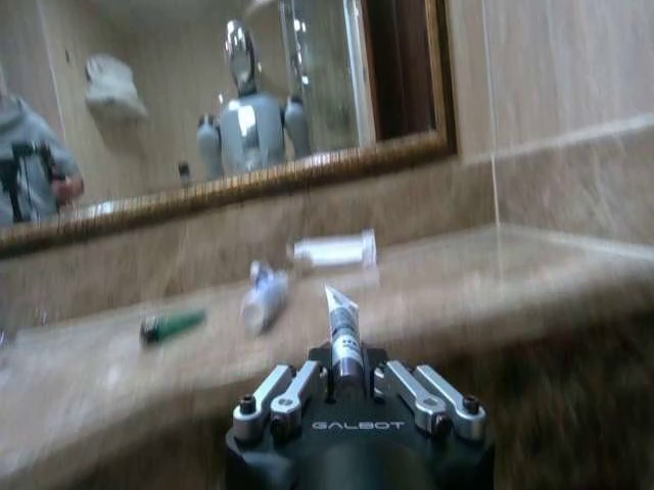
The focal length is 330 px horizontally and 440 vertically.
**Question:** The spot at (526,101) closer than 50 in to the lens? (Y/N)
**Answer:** Y.

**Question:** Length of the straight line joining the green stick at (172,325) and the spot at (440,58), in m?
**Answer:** 0.660 m.

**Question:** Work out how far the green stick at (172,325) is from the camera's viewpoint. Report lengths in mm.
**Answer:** 508 mm.

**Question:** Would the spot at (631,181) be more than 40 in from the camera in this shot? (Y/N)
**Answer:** N.

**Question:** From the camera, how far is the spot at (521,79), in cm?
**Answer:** 63.8 cm.

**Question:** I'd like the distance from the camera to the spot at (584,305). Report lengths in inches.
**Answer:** 15.0 in.

